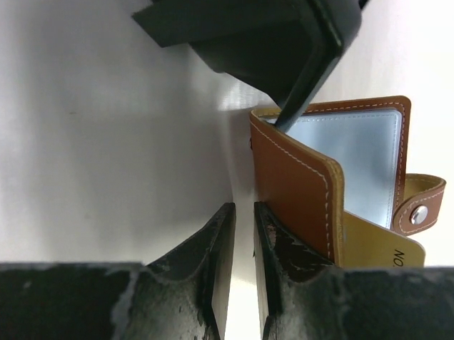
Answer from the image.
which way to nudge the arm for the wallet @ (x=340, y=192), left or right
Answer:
For the wallet @ (x=340, y=192), it's right.
